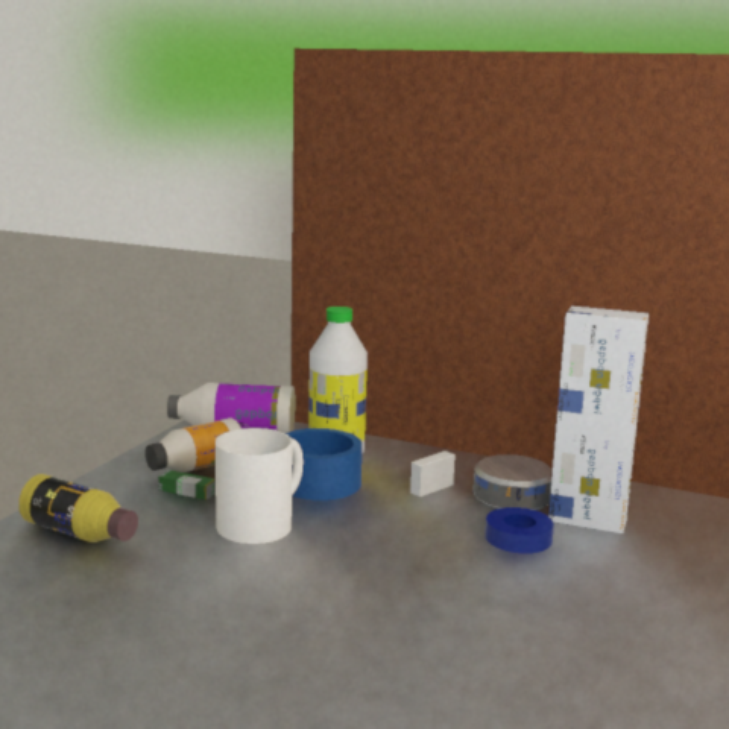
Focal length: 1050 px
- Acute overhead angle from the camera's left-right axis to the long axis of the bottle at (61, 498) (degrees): 29
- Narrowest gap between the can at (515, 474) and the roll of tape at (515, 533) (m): 0.03
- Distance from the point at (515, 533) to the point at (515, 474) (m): 0.11
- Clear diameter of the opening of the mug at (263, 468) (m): 0.07
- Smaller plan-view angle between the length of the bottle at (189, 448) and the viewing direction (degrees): 51
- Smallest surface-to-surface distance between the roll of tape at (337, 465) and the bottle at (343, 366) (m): 0.03
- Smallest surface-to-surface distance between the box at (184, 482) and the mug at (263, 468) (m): 0.05
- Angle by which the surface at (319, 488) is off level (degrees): 90
